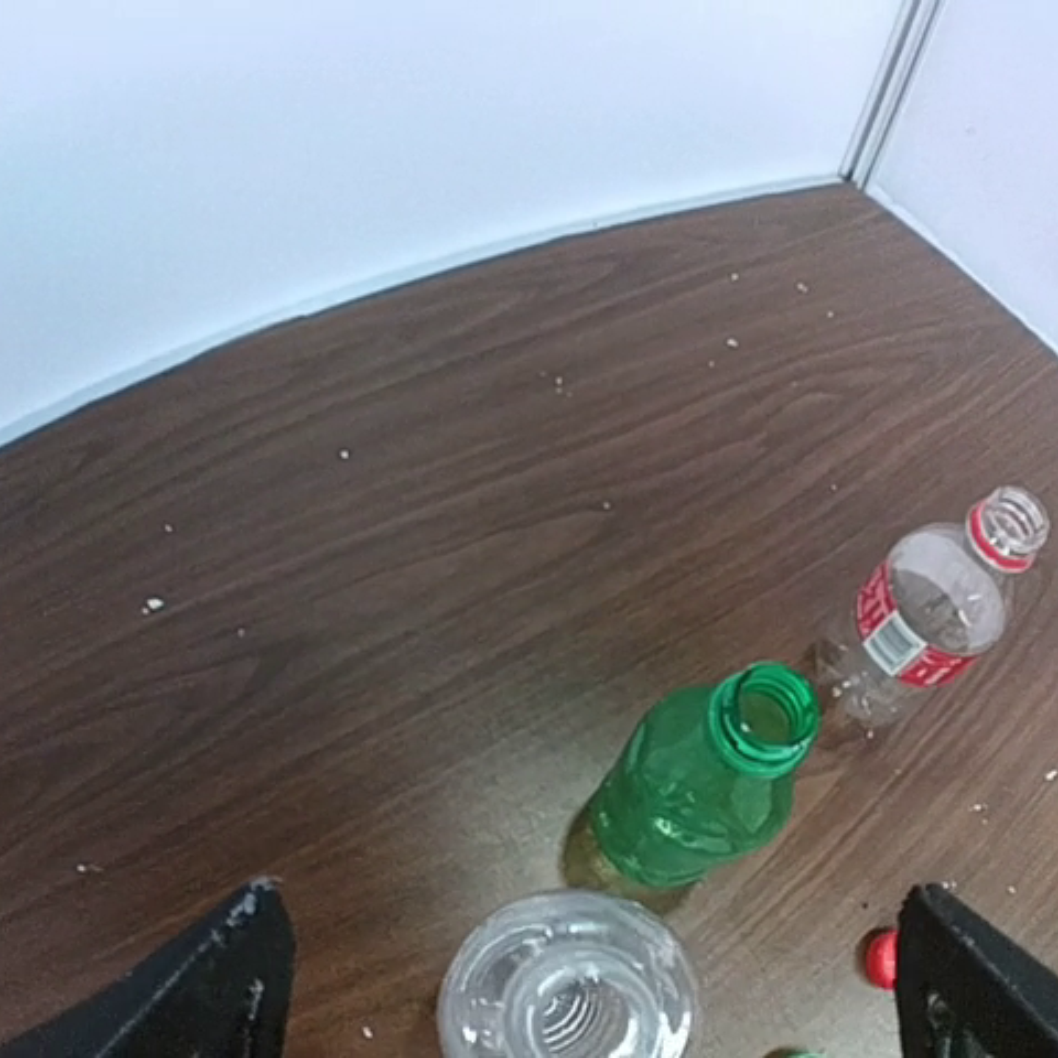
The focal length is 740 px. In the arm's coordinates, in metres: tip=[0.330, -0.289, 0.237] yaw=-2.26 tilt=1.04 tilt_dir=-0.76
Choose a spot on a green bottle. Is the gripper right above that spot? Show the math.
Green bottle: at (695, 794)
Where the gripper would land: (553, 964)
Gap right in the image ≈ 0.044 m
Gap up in the image ≈ 0.053 m
Image right, in the arm's axes = (cos(yaw), sin(yaw)) = (cos(-2.26), sin(-2.26)) = (-0.636, -0.772)
Image up, in the arm's axes = (-sin(yaw), cos(yaw)) = (0.772, -0.636)
Move = gap right × image right + gap up × image up = 0.044 × (-0.636, -0.772) + 0.053 × (0.772, -0.636) = (0.013, -0.068) m
Target = tip + move = (0.330, -0.289) + (0.013, -0.068) = (0.343, -0.357) m
Distance to move = √(0.013² + (-0.068)²) = 0.069 m
Lined up (within 0.02 m)? 0.069 ≥ 0.02, so no
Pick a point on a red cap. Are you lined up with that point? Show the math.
Red cap: at (878, 964)
Where the gripper would land: (553, 964)
Gap right in the image ≈ 0.161 m
Gap up in the image ≈ 0.001 m
Image right, in the arm's axes = (cos(yaw), sin(yaw)) = (cos(-2.26), sin(-2.26)) = (-0.636, -0.772)
Image up, in the arm's axes = (-sin(yaw), cos(yaw)) = (0.772, -0.636)
Move = gap right × image right + gap up × image up = 0.161 × (-0.636, -0.772) + 0.001 × (0.772, -0.636) = (-0.102, -0.125) m
Target = tip + move = (0.330, -0.289) + (-0.102, -0.125) = (0.228, -0.414) m
Distance to move = √((-0.102)² + (-0.125)²) = 0.161 m
Lined up (within 0.02 m)? 0.161 ≥ 0.02, so no
